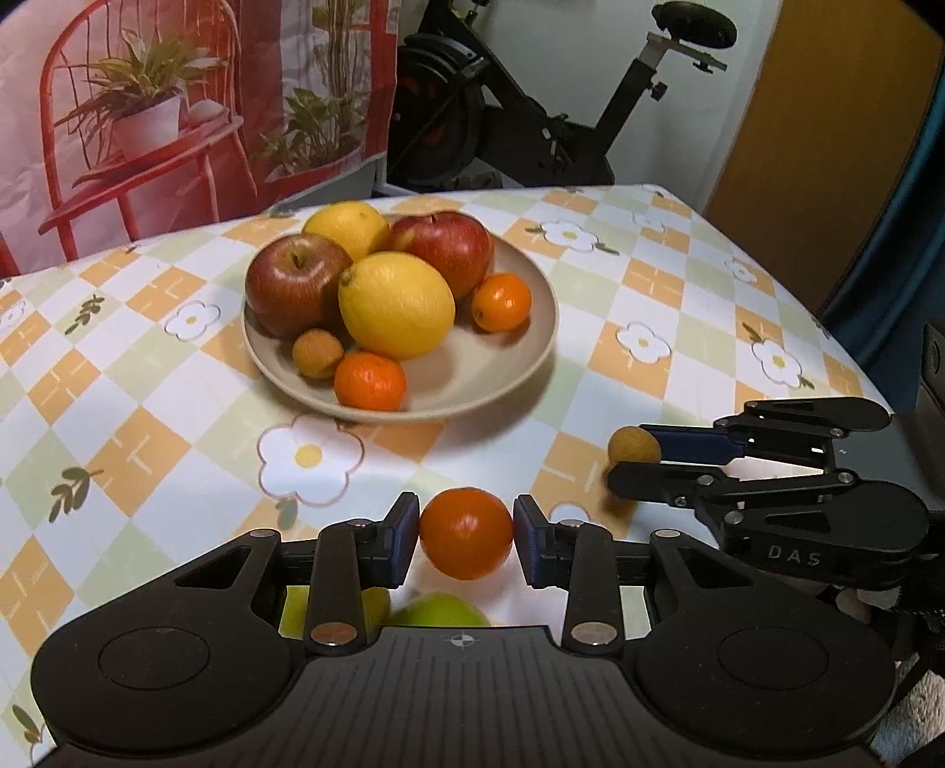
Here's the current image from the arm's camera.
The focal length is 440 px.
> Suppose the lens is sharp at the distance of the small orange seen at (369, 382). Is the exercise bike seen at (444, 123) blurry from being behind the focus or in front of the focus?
Behind the focus.
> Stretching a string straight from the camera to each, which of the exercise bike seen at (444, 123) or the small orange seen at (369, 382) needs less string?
The small orange.
